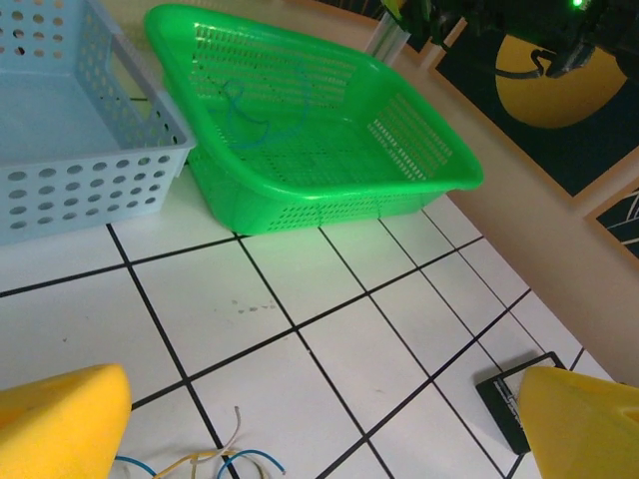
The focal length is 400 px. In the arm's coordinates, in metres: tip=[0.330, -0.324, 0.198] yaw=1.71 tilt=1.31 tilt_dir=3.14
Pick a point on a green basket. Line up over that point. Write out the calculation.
Green basket: pixel (329, 195)
Spot straight below the gripper: below the picture
Gap right in the picture ≈ 0.051 m
Gap up in the picture ≈ 0.203 m
Picture right, in the arm's axes = (cos(yaw), sin(yaw)) = (cos(1.71), sin(1.71)) = (-0.139, 0.990)
Picture up, in the arm's axes = (-sin(yaw), cos(yaw)) = (-0.990, -0.139)
Move = gap right × picture right + gap up × picture up = 0.051 × (-0.139, 0.990) + 0.203 × (-0.990, -0.139) = (-0.208, 0.022) m
Goal = tip + move = (0.330, -0.324) + (-0.208, 0.022) = (0.122, -0.302) m
Distance to move = √((-0.208)² + 0.022²) = 0.209 m
Lined up before the move (within 0.02 m)? 0.209 ≥ 0.02, so no
